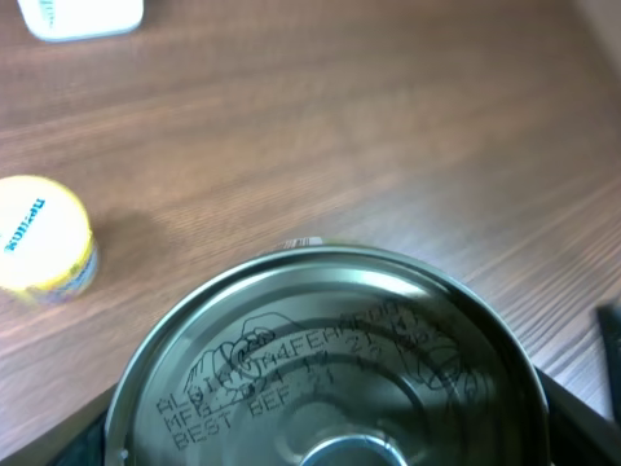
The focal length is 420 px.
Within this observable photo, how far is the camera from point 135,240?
1.080 ft

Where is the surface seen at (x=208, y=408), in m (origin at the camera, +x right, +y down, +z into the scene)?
(-0.019, 0.033, 0.079)

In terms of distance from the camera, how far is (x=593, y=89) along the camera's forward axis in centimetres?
62.9

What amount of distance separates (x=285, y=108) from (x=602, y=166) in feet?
1.56

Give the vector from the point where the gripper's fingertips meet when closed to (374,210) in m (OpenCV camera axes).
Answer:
(0.059, -0.056, 0.319)

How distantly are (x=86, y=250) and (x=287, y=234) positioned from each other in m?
0.17

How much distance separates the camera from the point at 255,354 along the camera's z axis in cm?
8.0

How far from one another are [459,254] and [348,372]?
0.38 m

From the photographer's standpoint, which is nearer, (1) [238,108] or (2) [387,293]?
(2) [387,293]

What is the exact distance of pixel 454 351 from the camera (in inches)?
3.15

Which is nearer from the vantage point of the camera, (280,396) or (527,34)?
(280,396)

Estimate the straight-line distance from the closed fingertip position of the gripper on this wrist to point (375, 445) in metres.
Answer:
0.02

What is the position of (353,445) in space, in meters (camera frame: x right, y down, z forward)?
(0.009, 0.043, 0.084)

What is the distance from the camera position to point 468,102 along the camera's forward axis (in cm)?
51.4

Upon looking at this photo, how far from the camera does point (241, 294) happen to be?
0.252 ft

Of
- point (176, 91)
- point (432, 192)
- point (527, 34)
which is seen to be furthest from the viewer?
point (527, 34)

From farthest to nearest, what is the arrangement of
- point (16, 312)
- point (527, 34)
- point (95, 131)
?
point (527, 34)
point (95, 131)
point (16, 312)

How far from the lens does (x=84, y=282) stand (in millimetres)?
289

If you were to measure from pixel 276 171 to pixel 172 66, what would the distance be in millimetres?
132

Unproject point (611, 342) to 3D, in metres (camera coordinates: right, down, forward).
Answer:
(0.168, 0.061, 0.222)

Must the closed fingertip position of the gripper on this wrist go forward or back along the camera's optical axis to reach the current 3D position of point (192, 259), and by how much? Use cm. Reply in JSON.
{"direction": "forward", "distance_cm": 24.4}

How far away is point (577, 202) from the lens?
532 millimetres

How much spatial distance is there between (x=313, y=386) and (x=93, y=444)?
3.8cm

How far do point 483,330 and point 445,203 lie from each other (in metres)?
0.39

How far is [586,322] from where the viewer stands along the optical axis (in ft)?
1.55

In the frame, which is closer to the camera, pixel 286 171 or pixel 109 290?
pixel 109 290

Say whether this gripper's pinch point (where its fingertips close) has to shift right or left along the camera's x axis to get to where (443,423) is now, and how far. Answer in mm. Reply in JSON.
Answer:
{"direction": "right", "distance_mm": 21}
